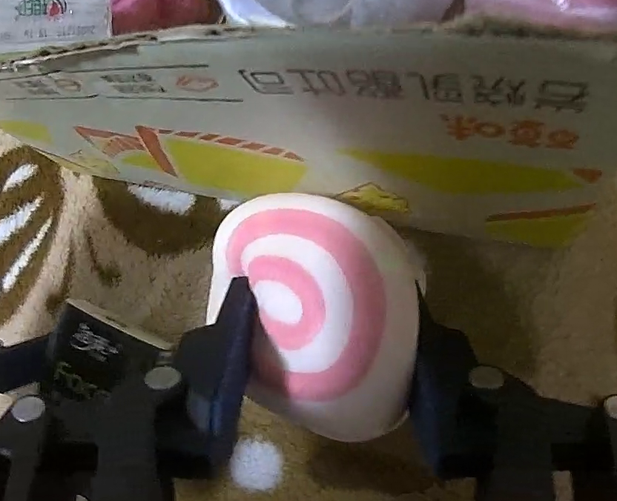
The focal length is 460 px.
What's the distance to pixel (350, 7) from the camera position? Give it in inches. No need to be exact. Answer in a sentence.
From where the picture was taken, pixel (350, 7) is about 2 in away.
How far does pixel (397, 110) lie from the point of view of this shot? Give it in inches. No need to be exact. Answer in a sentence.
Measured from the camera, pixel (397, 110) is 3 in away.
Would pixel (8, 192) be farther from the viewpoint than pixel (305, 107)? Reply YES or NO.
YES
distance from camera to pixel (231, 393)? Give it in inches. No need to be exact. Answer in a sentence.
The distance from the camera to pixel (231, 393) is 3 in.
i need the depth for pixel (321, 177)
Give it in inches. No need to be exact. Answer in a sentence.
Pixel (321, 177) appears at a camera distance of 5 in.
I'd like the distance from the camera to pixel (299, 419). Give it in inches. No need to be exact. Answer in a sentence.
Pixel (299, 419) sits 4 in from the camera.
